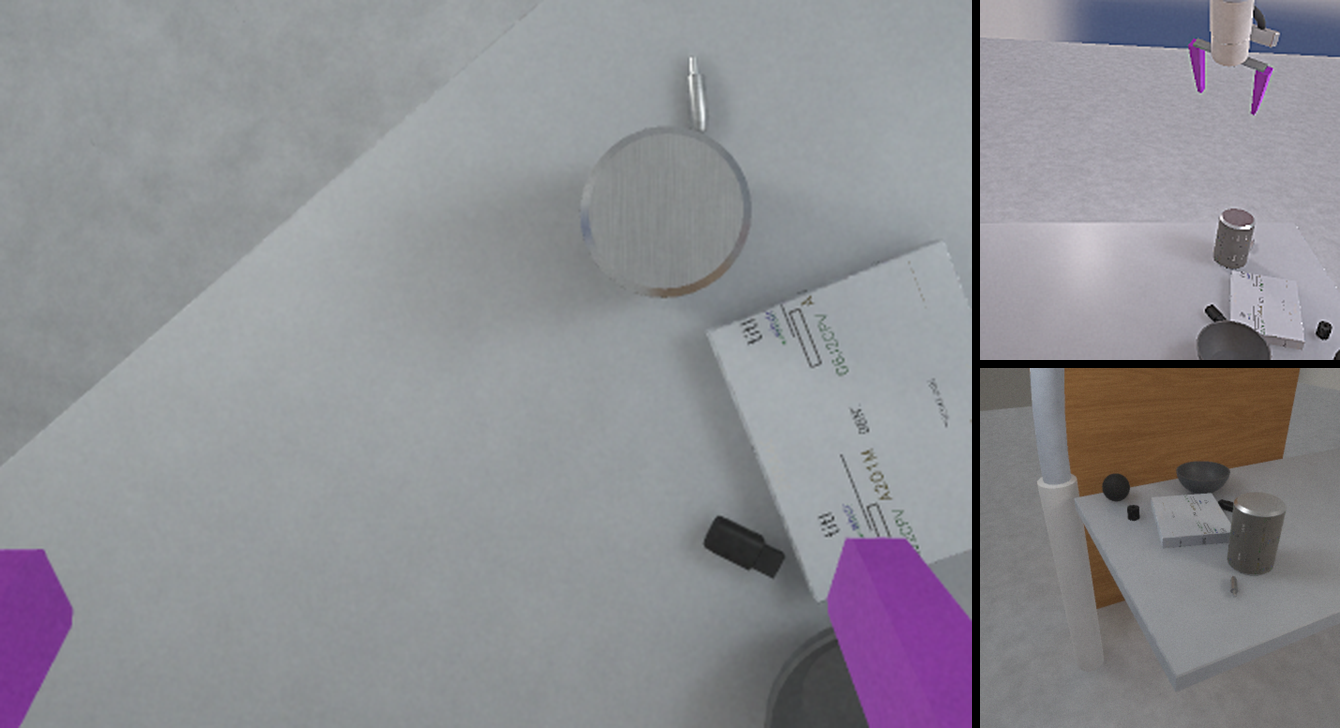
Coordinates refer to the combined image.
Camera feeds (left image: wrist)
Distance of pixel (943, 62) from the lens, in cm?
Approximately 41.9 centimetres.
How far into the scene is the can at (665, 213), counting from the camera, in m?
Approximately 0.346 metres.
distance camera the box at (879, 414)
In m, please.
Approximately 0.422 metres.
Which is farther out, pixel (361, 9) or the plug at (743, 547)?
Pixel (361, 9).
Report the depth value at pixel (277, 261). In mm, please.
Approximately 494 millimetres.
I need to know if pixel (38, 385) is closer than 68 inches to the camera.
Yes.
